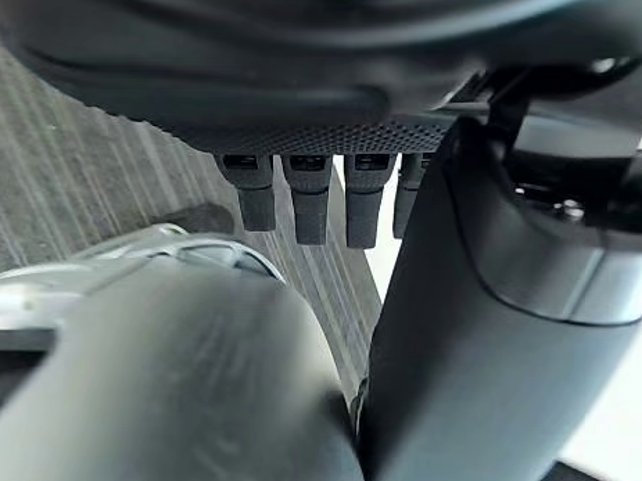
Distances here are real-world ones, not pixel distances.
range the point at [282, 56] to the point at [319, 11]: 0.7 centimeters
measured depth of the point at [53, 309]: 14.6 centimeters
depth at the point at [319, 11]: 4.8 centimeters
